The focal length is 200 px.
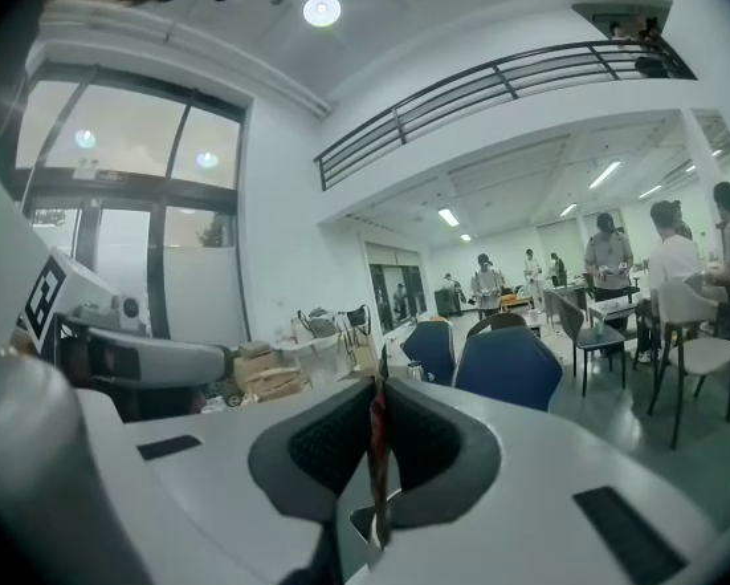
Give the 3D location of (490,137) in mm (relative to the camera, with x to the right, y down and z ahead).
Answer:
(1414, -1753, 1648)

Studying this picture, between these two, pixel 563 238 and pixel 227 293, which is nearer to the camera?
pixel 227 293

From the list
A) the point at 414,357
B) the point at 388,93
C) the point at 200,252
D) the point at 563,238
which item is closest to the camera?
the point at 414,357

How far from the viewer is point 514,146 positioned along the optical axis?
1.665 m

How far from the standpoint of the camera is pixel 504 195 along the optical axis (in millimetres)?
3393

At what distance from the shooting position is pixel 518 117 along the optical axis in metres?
1.406

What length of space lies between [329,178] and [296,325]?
8.784ft

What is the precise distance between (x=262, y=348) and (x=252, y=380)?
843 millimetres

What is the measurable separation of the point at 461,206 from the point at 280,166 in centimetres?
367.0

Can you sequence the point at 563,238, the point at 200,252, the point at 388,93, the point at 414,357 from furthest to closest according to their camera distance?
the point at 563,238 > the point at 388,93 > the point at 200,252 > the point at 414,357

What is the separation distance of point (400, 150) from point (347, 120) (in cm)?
173.9

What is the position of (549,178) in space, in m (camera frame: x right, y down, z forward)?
(3.545, -2.165, 2.618)

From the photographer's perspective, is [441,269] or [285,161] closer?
[285,161]

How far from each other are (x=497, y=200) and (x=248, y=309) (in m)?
5.127

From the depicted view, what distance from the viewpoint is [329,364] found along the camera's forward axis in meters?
2.917

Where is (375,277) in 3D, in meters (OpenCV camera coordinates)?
(0.262, -0.360, 4.963)

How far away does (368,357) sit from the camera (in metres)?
3.376

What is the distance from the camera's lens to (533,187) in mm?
3019

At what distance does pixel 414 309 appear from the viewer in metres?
6.359

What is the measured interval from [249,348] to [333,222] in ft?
8.653

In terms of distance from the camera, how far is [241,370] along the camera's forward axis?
1.831 metres

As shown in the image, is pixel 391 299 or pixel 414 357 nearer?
pixel 414 357

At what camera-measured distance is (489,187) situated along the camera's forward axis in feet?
9.952
